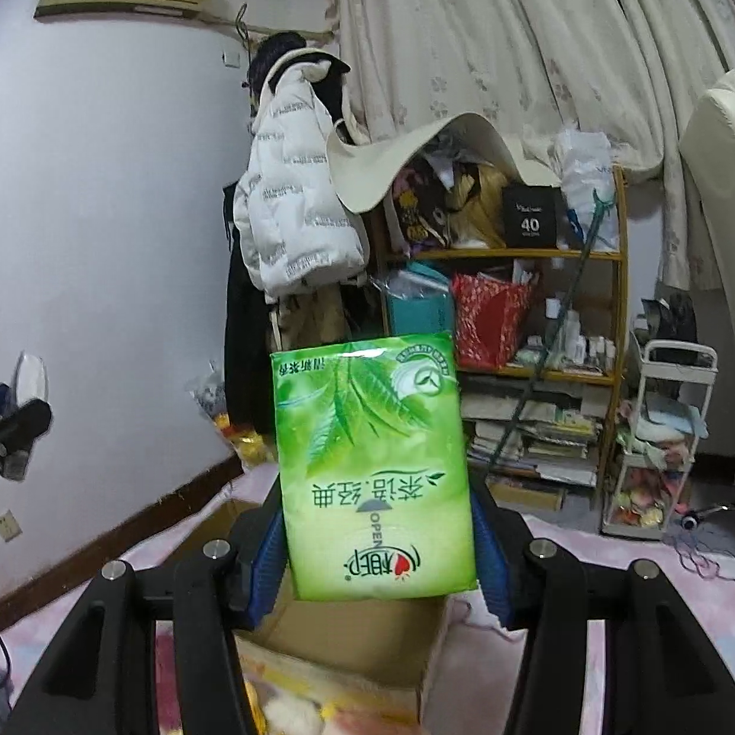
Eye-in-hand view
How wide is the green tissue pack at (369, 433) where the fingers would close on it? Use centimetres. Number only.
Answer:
5.0
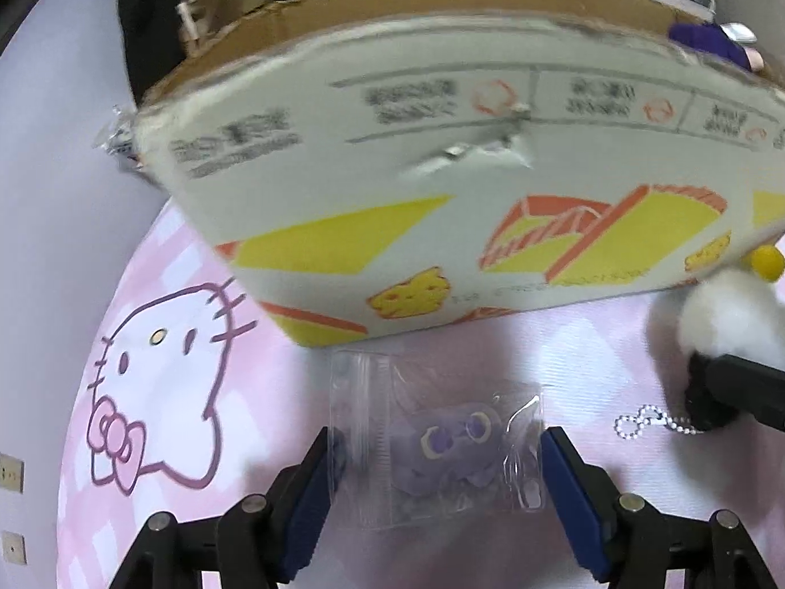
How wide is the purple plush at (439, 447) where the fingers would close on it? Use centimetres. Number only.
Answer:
2.3
